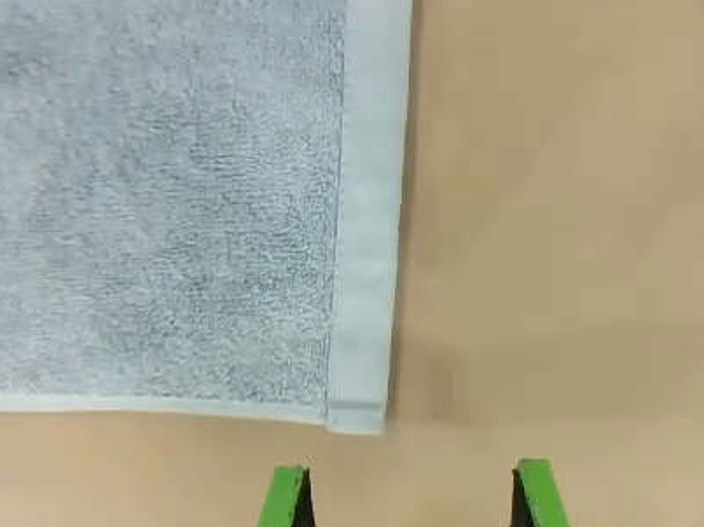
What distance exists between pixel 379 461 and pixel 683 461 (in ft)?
0.361

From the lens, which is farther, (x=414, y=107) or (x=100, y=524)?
(x=100, y=524)

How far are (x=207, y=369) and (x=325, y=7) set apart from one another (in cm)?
11.6

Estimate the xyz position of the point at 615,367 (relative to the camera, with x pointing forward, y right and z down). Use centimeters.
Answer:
(19.1, 8.5, 3.3)

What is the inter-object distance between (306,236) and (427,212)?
3.6 cm

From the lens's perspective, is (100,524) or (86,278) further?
(100,524)

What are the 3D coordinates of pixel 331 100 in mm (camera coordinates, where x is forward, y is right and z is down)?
(177, -6, -47)

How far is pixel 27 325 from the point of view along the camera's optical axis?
198mm

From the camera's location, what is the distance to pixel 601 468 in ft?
0.653

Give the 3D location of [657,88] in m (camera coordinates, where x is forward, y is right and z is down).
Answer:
(0.170, 0.090, -0.055)

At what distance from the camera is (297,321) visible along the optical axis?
0.193 meters

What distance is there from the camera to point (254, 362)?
197 millimetres

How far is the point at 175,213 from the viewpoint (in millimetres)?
187

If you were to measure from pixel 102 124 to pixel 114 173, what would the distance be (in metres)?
0.016

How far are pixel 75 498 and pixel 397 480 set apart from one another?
0.402ft

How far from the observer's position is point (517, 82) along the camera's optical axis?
0.567 ft

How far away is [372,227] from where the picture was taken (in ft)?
0.606

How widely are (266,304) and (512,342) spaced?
3.02 inches

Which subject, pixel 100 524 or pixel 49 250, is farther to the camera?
pixel 100 524

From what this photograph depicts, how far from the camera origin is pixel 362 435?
20.1 cm

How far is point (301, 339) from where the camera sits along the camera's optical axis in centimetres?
19.4
